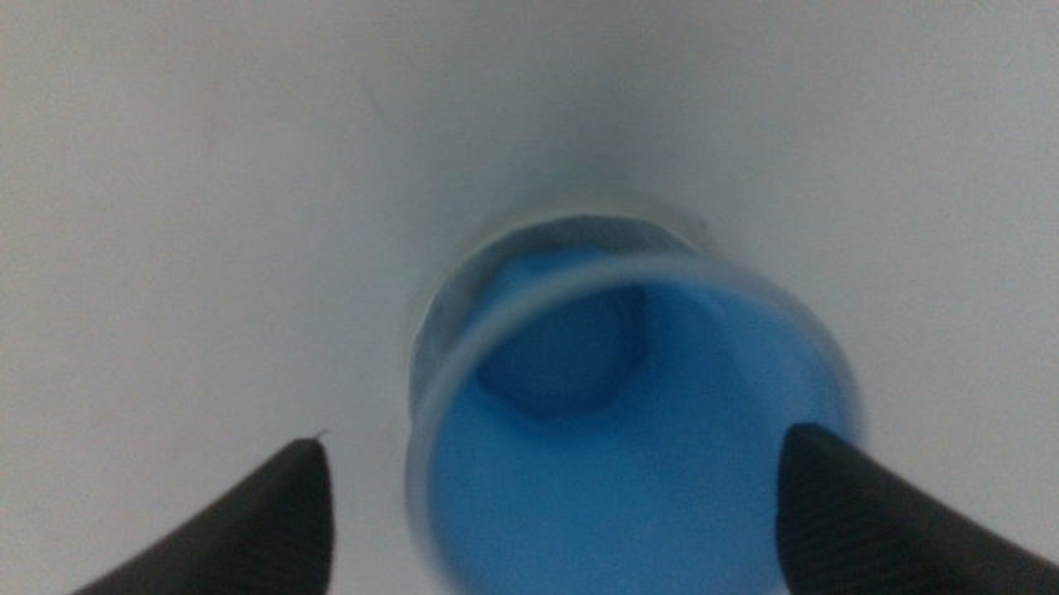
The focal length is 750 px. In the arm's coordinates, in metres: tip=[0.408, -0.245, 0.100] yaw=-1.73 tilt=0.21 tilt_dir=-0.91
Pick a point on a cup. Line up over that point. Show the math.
Cup: at (629, 432)
Where the gripper would land: (505, 345)
Gap right in the image ≈ 0.030 m
Gap up in the image ≈ -0.025 m
Image right, in the arm's axes = (cos(yaw), sin(yaw)) = (cos(-1.73), sin(-1.73)) = (-0.159, -0.987)
Image up, in the arm's axes = (-sin(yaw), cos(yaw)) = (0.987, -0.159)
Move = gap right × image right + gap up × image up = 0.030 × (-0.159, -0.987) + (-0.025) × (0.987, -0.159) = (-0.029, -0.026) m
New position = tip + move = (0.408, -0.245) + (-0.029, -0.026) = (0.379, -0.271) m
Distance to move = √((-0.029)² + (-0.026)²) = 0.039 m
Already lined up (within 0.02 m)? 0.039 ≥ 0.02, so no
